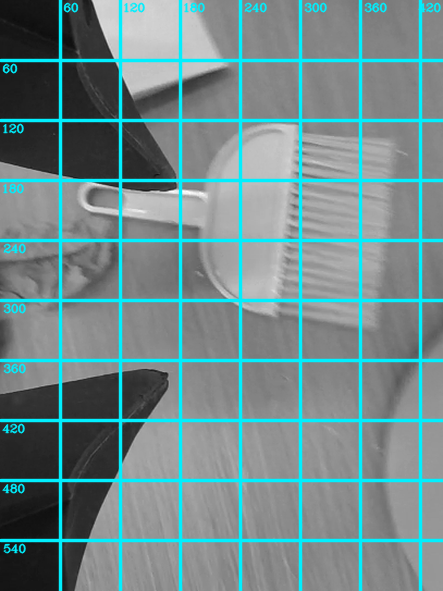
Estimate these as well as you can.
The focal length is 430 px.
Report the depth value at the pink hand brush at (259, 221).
26.8 cm.
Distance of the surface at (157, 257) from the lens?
27.1 cm.
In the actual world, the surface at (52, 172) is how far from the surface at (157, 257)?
14.5 cm.
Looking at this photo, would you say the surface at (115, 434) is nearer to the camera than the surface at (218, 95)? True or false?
True.
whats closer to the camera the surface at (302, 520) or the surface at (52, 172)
The surface at (52, 172).
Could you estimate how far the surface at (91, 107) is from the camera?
8.0 cm.
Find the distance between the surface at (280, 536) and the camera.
26.7 cm.
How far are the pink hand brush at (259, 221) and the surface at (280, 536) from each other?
19.7 cm.
